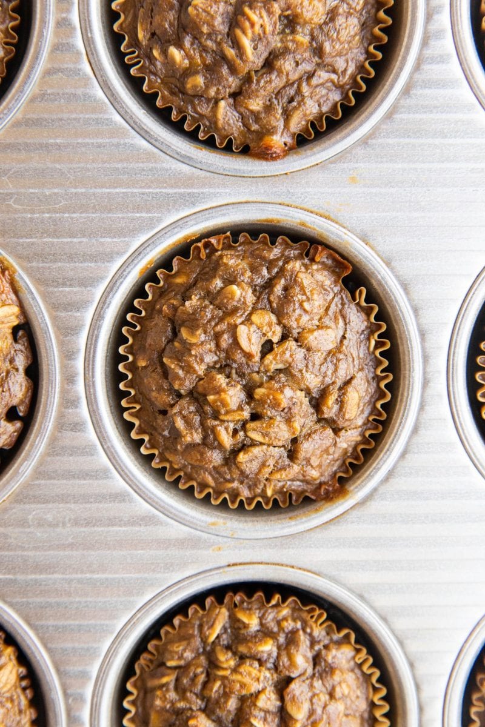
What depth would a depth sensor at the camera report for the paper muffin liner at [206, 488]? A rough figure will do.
16 centimeters
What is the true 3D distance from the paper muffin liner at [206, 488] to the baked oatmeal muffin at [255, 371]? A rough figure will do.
3 centimeters
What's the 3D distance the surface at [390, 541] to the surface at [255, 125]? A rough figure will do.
11 centimeters
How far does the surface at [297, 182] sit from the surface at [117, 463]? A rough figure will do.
8 centimeters
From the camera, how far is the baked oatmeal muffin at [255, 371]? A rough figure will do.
15 centimeters
